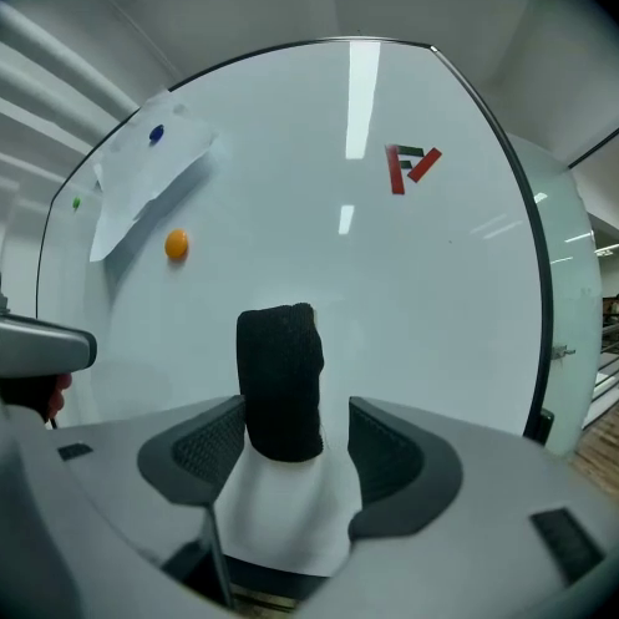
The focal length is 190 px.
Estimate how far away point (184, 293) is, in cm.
16.9
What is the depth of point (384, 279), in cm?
13.2
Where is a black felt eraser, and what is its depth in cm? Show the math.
Position in the image: (279, 345)
Edge pixels: (239, 382), (318, 382)
Apparent size = 318 - 239 = 79 px
Actual size ≈ 5.0 cm
Depth = focal length · actual size / apparent size = 190 · 5.0 / 79 = 12.0 cm
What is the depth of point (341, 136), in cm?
14.1
